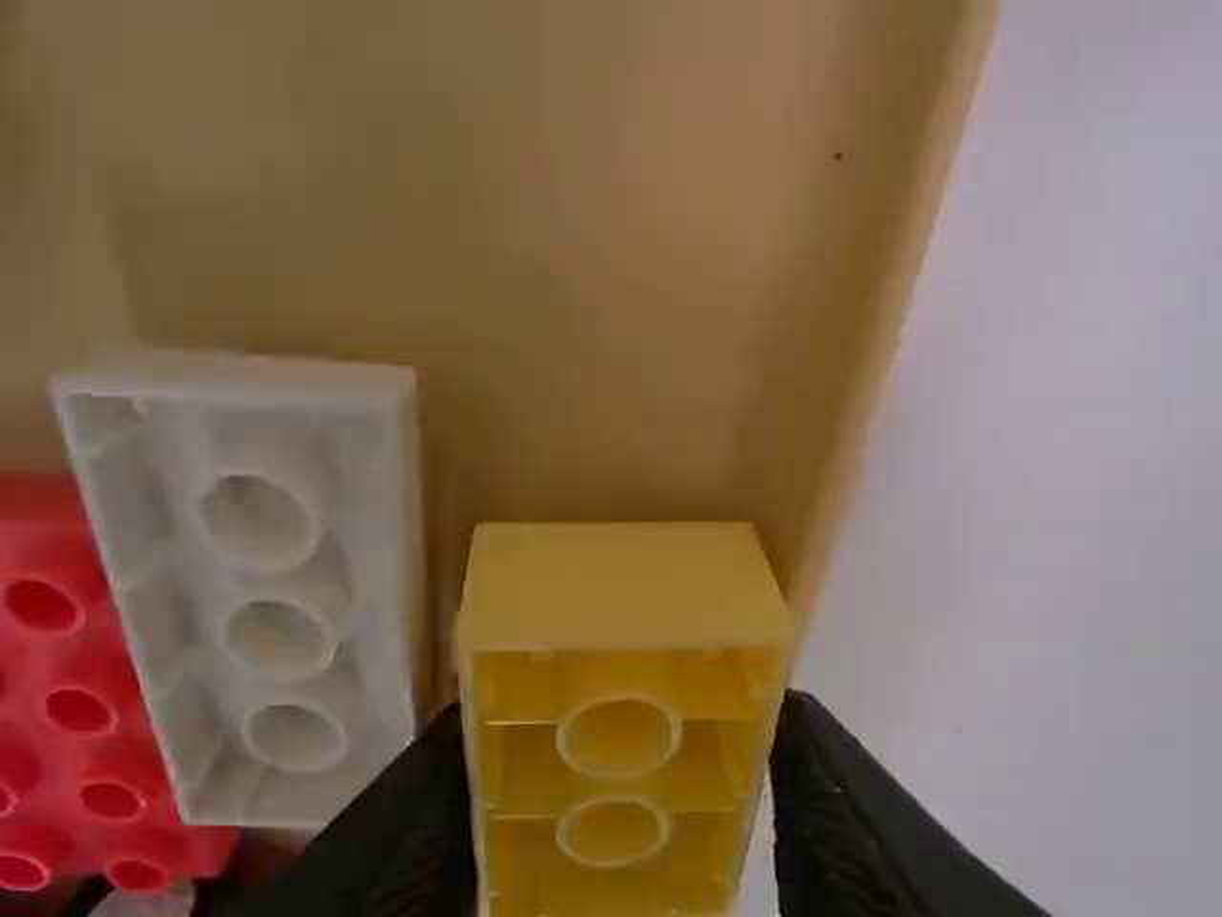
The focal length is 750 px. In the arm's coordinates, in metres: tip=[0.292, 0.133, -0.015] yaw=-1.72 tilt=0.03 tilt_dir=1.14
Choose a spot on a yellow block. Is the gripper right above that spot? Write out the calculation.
Yellow block: at (631, 591)
Spot straight below the gripper: (631, 736)
Offset right in the picture: about 0.001 m
Offset up in the picture: about 0.029 m
Picture right, in the arm's axes = (cos(yaw), sin(yaw)) = (cos(-1.72), sin(-1.72)) = (-0.149, -0.989)
Picture up, in the arm's axes = (-sin(yaw), cos(yaw)) = (0.989, -0.149)
Move = offset right * picture right + offset up * picture up = 0.001 * (-0.149, -0.989) + 0.029 * (0.989, -0.149) = (0.029, -0.005) m
Target = tip + move = (0.292, 0.133) + (0.029, -0.005) = (0.321, 0.128) m
Distance to move = sqrt(0.029^2 + (-0.005)^2) = 0.029 m
Lined up (within 0.02 m)? 0.029 >= 0.02, so no
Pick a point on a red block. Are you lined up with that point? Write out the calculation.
Red block: at (75, 660)
Spot straight below the gripper: (631, 736)
Offset right in the picture: about -0.065 m
Offset up in the picture: about 0.016 m
Picture right, in the arm's axes = (cos(yaw), sin(yaw)) = (cos(-1.72), sin(-1.72)) = (-0.149, -0.989)
Picture up, in the arm's axes = (-sin(yaw), cos(yaw)) = (0.989, -0.149)
Move = offset right * picture right + offset up * picture up = -0.065 * (-0.149, -0.989) + 0.016 * (0.989, -0.149) = (0.026, 0.062) m
Target = tip + move = (0.292, 0.133) + (0.026, 0.062) = (0.318, 0.195) m
Distance to move = sqrt(0.026^2 + 0.062^2) = 0.067 m
Lined up (within 0.02 m)? 0.067 >= 0.02, so no
